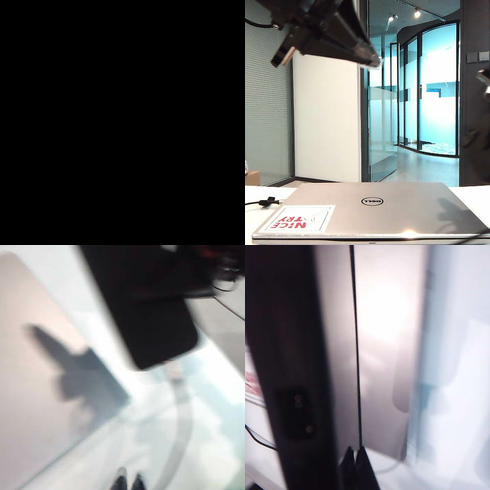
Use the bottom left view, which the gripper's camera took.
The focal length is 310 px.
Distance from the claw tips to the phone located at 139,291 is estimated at 0.22 m.
